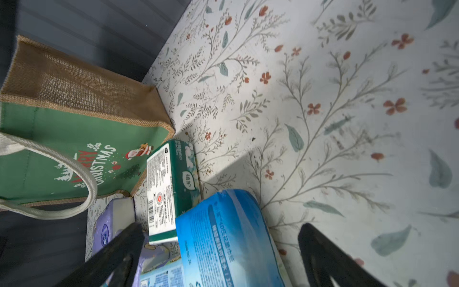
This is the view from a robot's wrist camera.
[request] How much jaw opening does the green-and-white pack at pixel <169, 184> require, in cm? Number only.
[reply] 9.1
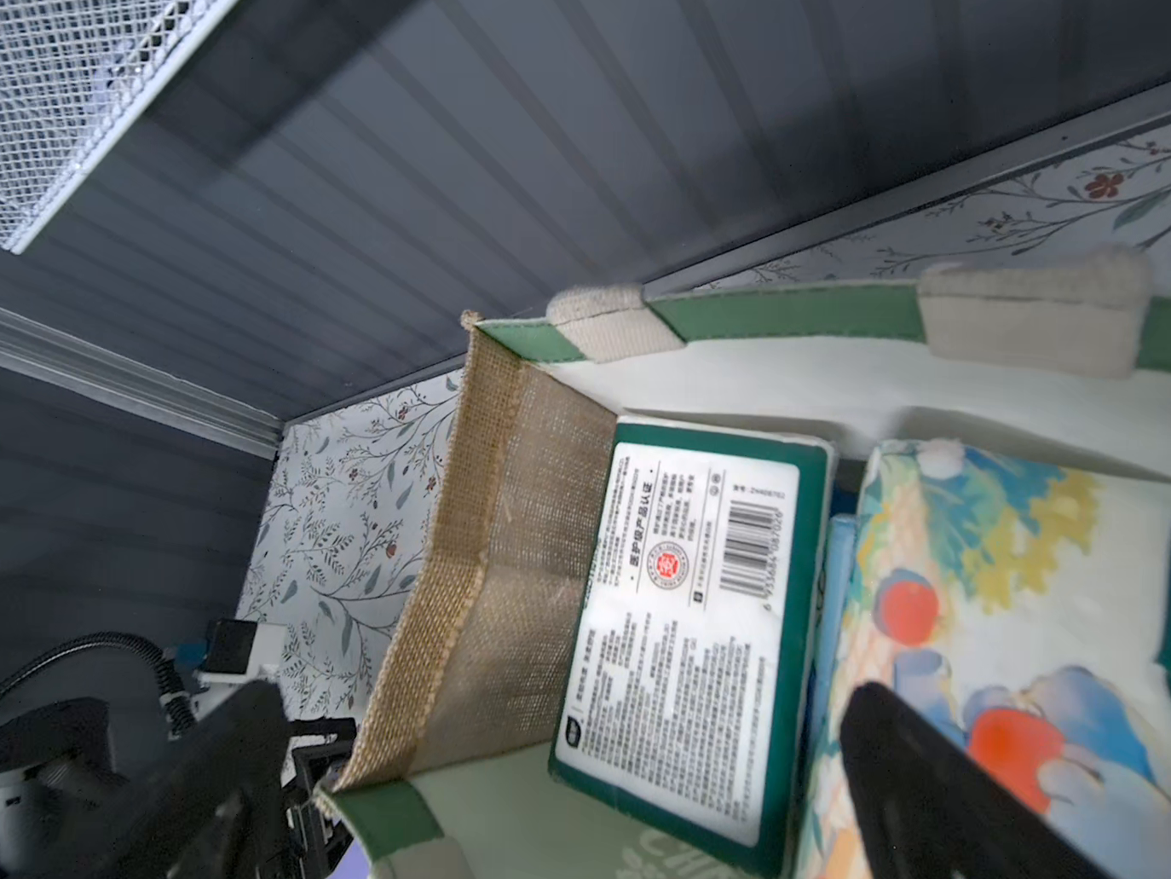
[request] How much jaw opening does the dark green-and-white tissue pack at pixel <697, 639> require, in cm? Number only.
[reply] 8.7
